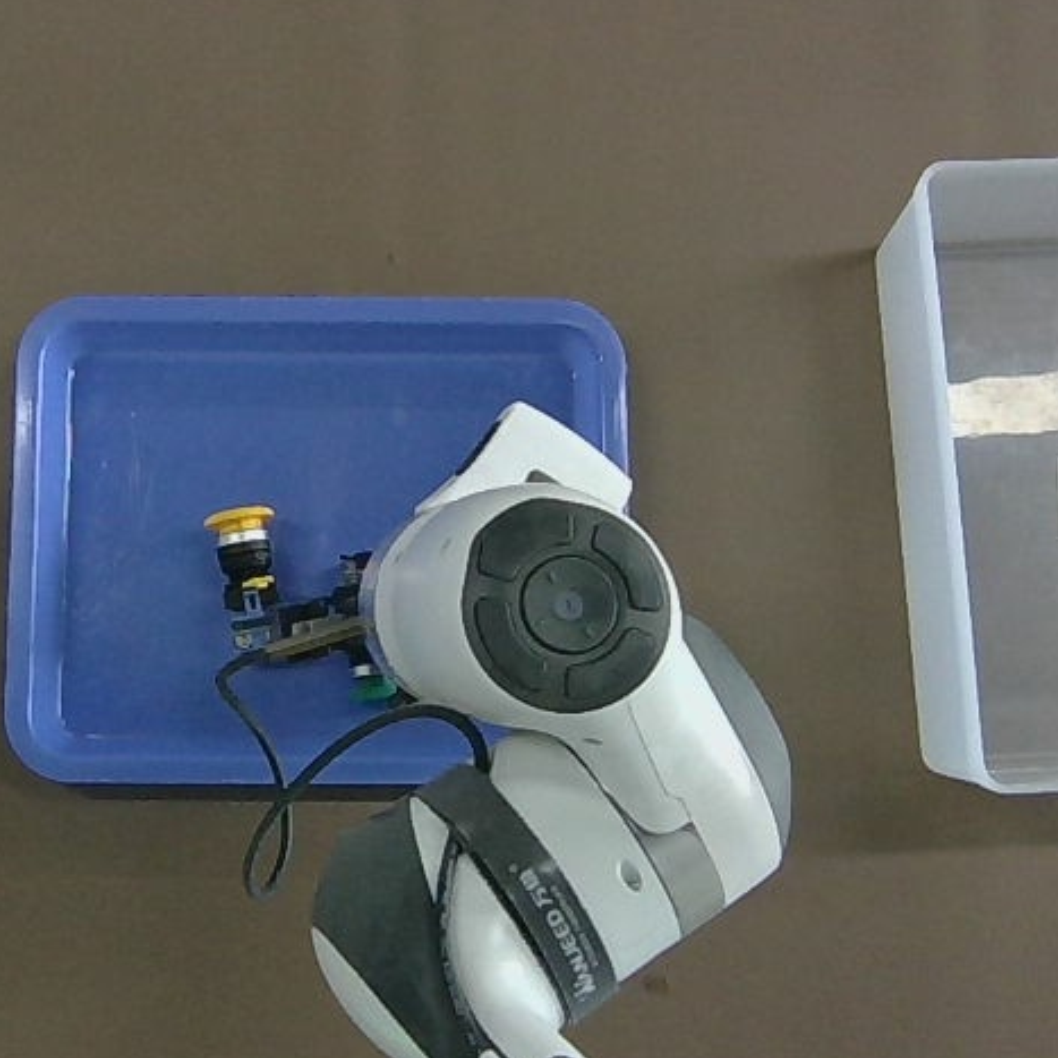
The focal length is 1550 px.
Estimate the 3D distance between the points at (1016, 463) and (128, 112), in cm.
55.6
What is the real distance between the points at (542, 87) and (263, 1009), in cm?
55.6
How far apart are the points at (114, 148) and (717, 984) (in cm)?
58.5
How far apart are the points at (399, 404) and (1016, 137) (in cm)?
40.2
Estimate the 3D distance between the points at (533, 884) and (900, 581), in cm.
43.5
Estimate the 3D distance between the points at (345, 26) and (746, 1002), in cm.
60.8
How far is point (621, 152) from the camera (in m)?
0.920
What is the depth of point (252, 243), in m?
0.899
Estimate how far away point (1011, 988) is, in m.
0.853
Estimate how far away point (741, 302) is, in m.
0.900
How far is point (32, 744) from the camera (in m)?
0.845
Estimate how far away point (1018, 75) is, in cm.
92.5
